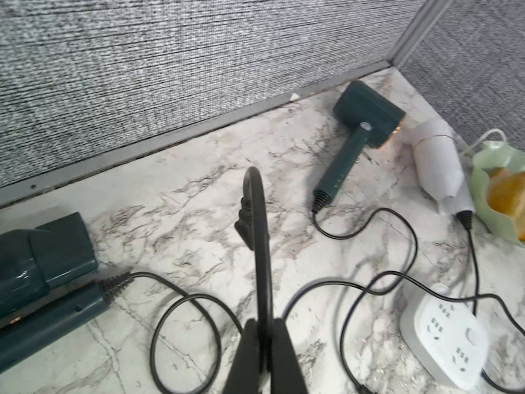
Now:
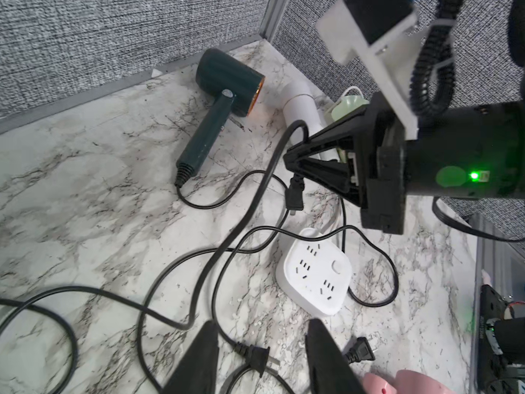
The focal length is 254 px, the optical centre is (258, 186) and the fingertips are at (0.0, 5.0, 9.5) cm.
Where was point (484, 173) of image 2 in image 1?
out of view
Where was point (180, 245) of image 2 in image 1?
[312, 270]
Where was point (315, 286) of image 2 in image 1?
[447, 351]
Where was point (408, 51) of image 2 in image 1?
out of view
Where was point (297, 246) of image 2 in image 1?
[428, 301]
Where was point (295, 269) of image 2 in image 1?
[427, 327]
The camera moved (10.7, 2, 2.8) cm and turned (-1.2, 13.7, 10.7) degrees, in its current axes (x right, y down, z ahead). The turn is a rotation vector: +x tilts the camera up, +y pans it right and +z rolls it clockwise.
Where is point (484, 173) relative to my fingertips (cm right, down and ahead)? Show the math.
In image 1: out of view, so can't triangulate
Estimated depth ~ 13.5 cm
Right of the camera = (x - centre x) * depth / focal length = (484 - 258) * 13.5 / 254 = 12.0 cm
Down from the camera = (y - centre y) * depth / focal length = (173 - 186) * 13.5 / 254 = -0.7 cm
From the fingertips = (right, down, depth) - fingertips = (12.0, -0.7, 13.5) - (0.0, 5.0, 9.5) = (12.0, -5.7, 4.0) cm
Would the fingertips close on that exact spot? no
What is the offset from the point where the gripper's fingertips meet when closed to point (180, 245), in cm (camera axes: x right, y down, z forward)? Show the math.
In image 1: (312, 270)
Lens distortion: small
Corrected for the turn = (312, 270) rotated by (1.2, -13.7, -10.7) degrees = (264, 256)
Parallax in x = 264 - 180 = 84 px
Pixels from centre = 264 - 258 = 6 px
Depth = (focal length * move right - pixels from centre * move ahead) / parallax = (254 * 10.7 - 6 * 2.8) / 84 = (2717.8 - 16.8) / 84 = 2701 / 84 = 32.2 cm
Right of the camera ~ -9.9 cm
Down from the camera ~ 7.0 cm
From the fingertips = (right, down, depth) - fingertips = (-9.9, 7.0, 32.2) - (0.0, 5.0, 9.5) = (-9.9, 2.0, 22.7) cm
Would the fingertips close on that exact spot? no
